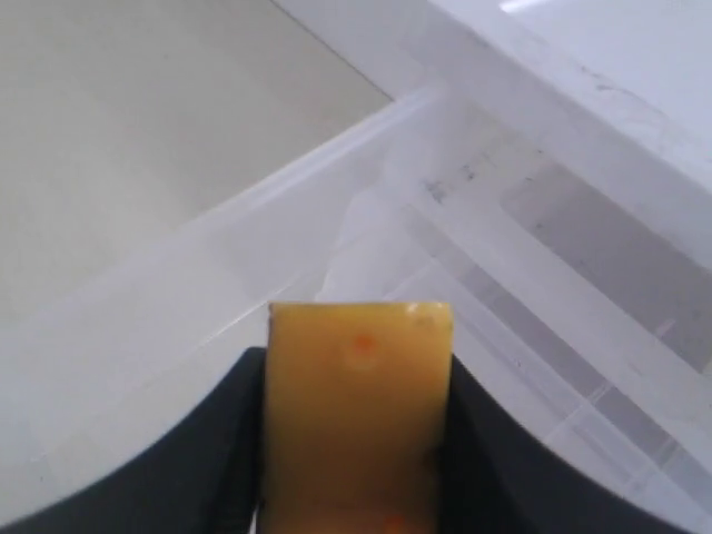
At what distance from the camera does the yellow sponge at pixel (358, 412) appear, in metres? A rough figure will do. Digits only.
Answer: 0.10
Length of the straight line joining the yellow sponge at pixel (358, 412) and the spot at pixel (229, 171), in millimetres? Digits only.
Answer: 361
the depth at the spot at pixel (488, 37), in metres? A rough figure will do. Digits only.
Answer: 0.16
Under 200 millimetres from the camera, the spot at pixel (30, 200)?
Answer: No.
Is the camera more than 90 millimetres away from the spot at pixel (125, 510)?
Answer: No.
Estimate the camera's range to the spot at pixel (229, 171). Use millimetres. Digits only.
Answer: 436
